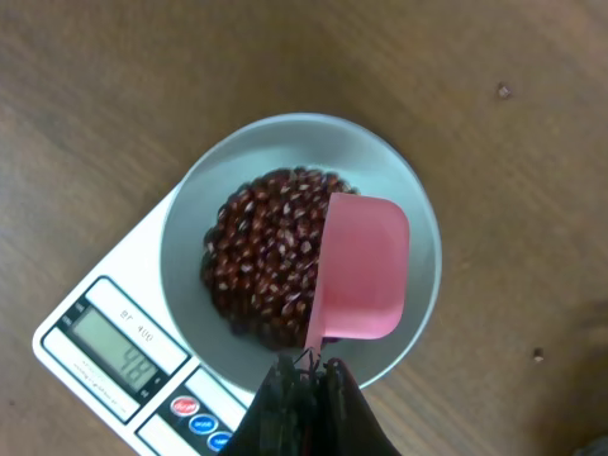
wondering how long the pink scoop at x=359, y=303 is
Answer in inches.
~1.6 in
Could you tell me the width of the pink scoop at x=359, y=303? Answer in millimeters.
~26 mm
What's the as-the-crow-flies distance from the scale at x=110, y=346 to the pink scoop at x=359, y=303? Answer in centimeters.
~17.7 cm
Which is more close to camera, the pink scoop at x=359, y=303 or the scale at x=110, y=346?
the pink scoop
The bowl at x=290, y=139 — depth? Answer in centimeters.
~19.0 cm
